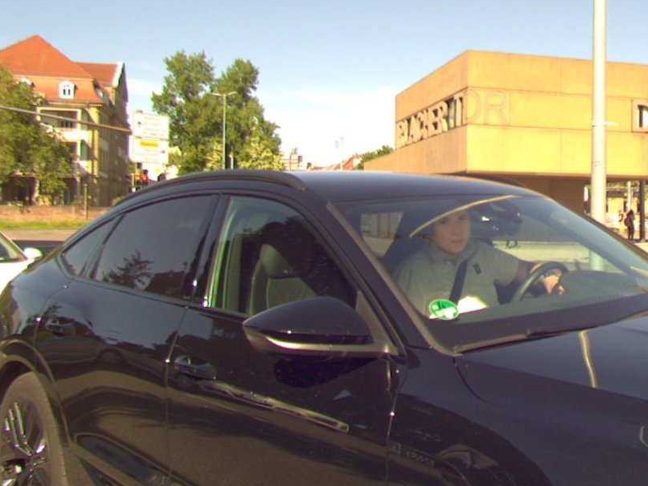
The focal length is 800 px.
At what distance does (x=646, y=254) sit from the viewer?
300 centimetres

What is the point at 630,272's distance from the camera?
284 cm

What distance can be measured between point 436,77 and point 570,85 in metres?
6.28

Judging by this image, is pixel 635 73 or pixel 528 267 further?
pixel 635 73

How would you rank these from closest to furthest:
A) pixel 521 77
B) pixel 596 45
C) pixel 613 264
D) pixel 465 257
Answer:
pixel 613 264
pixel 465 257
pixel 596 45
pixel 521 77

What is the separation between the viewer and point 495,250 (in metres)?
3.52

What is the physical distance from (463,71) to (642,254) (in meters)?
28.9

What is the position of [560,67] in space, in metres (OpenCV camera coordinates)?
(9.58, -6.91, 31.00)

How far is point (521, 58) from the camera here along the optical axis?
30.7 m

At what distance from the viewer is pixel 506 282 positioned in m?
3.57

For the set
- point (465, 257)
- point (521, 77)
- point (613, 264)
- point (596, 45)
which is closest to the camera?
point (613, 264)

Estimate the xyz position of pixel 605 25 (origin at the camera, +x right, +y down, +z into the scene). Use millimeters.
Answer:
(3391, -2551, 9127)

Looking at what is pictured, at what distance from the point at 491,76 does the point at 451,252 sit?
28.7m

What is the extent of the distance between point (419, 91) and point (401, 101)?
3819 mm

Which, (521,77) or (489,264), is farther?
(521,77)

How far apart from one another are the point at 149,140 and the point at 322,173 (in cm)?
3950

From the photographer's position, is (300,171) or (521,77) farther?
(521,77)

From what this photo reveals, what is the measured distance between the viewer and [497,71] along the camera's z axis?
101ft

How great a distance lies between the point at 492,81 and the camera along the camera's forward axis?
30.6 meters

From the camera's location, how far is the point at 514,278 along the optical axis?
356cm

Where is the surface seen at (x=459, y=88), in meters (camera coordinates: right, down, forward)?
(5.42, -6.00, 31.42)

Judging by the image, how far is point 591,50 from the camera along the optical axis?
9216mm

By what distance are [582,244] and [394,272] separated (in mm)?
810
